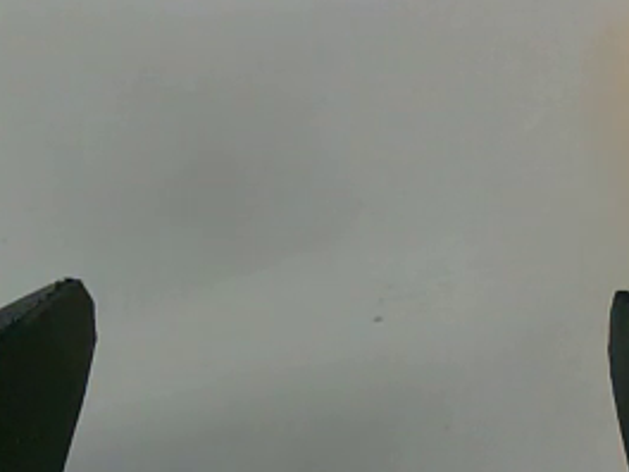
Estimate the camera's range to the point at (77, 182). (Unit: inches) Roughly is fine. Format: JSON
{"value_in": 16}
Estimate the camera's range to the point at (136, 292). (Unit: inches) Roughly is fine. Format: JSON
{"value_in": 16}
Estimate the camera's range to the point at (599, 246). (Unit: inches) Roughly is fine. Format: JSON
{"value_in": 19}
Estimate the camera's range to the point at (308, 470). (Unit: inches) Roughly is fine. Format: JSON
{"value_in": 16}
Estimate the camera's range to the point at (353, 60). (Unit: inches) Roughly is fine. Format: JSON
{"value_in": 18}
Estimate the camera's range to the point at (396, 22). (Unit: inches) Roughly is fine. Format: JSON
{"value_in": 19}
